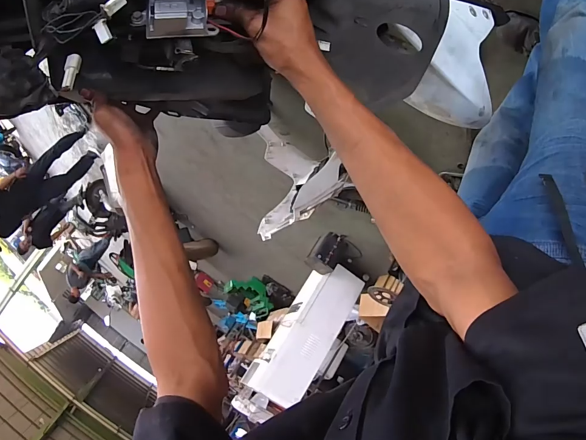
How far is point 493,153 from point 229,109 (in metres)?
0.491

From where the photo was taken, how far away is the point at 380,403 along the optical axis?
22.1 centimetres

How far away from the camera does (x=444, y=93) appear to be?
22.16 inches

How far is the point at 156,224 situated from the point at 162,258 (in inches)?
1.50

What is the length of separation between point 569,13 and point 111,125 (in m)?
0.735

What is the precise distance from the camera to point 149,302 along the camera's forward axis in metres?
0.370

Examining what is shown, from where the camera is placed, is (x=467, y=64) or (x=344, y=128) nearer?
(x=344, y=128)

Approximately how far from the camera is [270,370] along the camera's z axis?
213.4 cm

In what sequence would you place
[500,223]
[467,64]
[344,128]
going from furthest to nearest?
[467,64], [500,223], [344,128]

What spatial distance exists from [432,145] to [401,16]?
102.4 centimetres

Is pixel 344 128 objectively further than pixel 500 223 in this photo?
No

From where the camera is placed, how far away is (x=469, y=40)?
492 millimetres

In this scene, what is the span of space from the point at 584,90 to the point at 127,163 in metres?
0.602

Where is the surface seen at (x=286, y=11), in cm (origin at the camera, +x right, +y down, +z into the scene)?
(-1.0, -21.1, 33.9)

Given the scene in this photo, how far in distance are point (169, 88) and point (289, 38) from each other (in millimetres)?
224

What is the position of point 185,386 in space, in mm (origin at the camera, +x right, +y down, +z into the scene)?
(-110, 168, 341)

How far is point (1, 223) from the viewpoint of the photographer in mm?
2737

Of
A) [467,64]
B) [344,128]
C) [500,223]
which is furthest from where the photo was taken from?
[467,64]

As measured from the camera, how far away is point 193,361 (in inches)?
13.97

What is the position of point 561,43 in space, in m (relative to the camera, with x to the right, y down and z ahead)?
(0.410, -0.269, 0.418)

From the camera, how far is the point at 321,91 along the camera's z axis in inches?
13.79

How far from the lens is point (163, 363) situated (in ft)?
1.144
